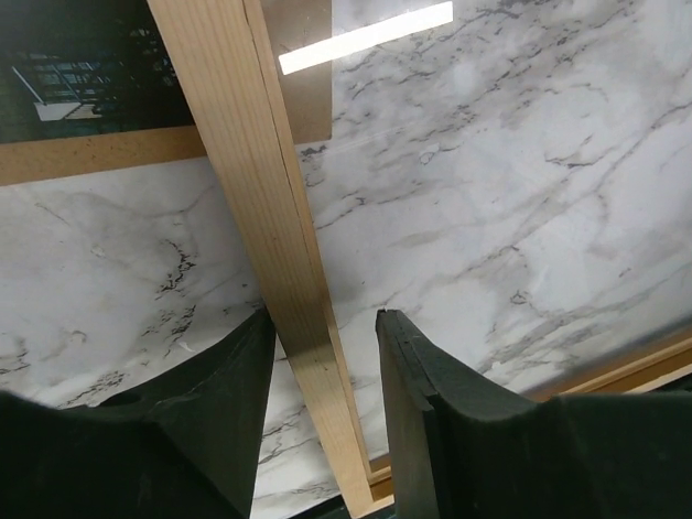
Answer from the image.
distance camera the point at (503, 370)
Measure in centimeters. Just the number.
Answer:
24
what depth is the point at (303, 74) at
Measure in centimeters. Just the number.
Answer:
11
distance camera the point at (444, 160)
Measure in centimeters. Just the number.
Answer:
14
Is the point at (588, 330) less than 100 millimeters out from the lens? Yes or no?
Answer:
no
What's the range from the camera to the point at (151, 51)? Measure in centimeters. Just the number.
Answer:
9
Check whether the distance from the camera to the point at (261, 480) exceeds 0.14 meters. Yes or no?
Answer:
yes
